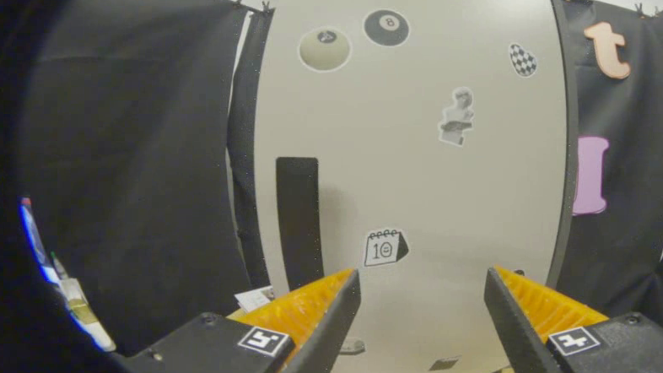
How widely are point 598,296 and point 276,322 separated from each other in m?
1.216

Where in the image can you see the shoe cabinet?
(417,136)

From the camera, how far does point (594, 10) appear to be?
40.9 centimetres

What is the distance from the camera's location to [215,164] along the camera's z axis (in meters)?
1.062

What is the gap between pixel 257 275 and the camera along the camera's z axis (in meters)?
1.211

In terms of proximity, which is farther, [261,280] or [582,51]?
[261,280]

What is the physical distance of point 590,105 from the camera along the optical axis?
1.785ft

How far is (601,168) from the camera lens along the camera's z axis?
0.560 meters

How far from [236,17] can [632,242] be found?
6.524 feet

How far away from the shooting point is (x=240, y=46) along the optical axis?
1.040 metres

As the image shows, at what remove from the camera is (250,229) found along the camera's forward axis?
1165 mm

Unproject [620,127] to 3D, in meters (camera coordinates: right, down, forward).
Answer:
(0.935, -0.210, 0.488)

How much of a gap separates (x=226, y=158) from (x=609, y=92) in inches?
61.02

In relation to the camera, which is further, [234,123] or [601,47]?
[234,123]

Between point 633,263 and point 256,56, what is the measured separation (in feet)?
6.104

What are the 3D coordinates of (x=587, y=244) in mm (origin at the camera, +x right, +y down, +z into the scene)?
(863, 274, 615)

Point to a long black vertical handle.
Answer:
[299,220]

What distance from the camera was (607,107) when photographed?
50.4cm
